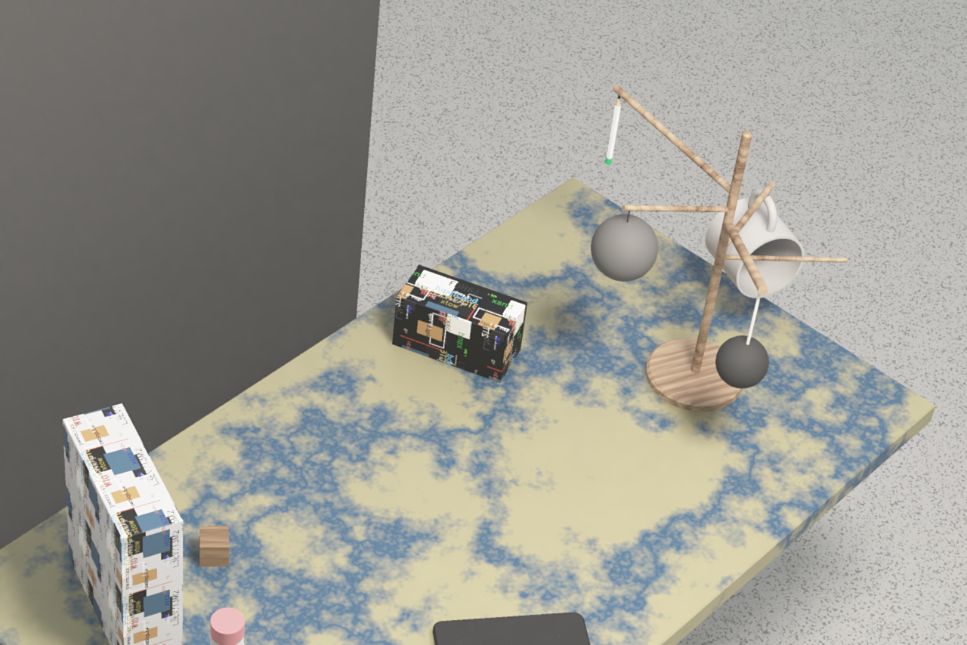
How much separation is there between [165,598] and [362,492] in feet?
1.068

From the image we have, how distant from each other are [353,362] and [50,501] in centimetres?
63.8

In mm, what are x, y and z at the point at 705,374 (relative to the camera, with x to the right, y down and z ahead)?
(257, 61, 2597)

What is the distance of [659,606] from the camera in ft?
7.714

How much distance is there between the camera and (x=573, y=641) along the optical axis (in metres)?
2.295

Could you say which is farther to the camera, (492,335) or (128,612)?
(492,335)

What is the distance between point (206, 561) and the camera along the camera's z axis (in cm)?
232.7

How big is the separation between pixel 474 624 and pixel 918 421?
62.4cm

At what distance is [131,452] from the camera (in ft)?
7.095

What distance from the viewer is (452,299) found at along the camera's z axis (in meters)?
2.558

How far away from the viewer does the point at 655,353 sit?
8.582 feet

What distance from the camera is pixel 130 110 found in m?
2.702

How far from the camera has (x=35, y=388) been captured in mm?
2850

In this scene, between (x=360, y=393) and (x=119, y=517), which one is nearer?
(x=119, y=517)

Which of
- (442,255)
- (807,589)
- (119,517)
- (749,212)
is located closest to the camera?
(119,517)

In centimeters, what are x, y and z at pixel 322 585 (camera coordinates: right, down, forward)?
(-16.7, 27.3, 232.9)

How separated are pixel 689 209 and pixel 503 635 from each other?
19.55 inches
